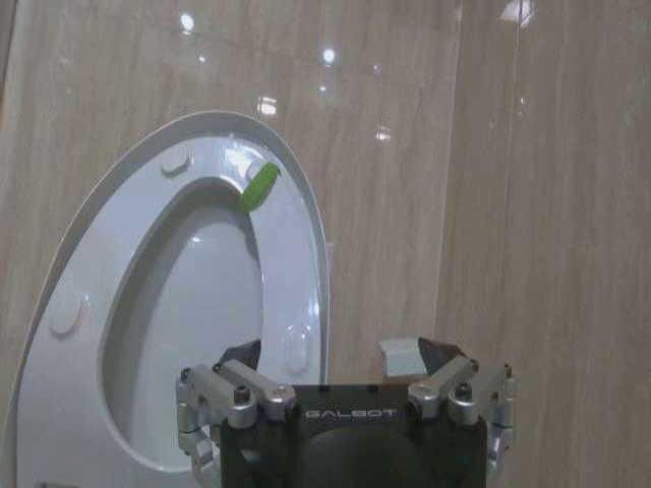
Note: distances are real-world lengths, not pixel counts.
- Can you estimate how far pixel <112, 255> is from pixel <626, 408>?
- I'd say 0.640 meters.
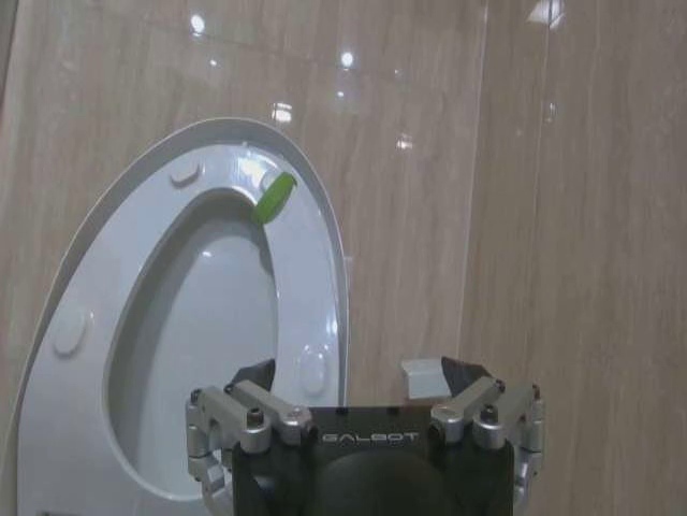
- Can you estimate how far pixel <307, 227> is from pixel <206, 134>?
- I'd say 0.210 meters.
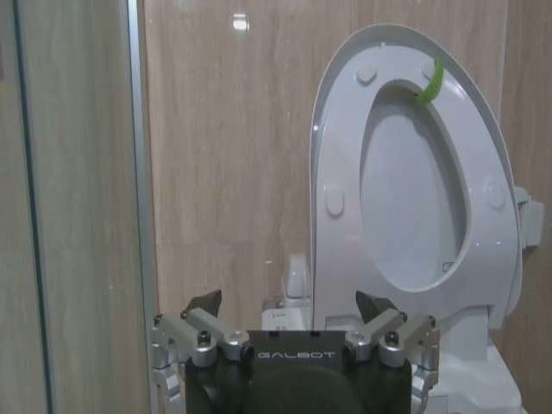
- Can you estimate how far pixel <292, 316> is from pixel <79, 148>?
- I'd say 0.634 meters.
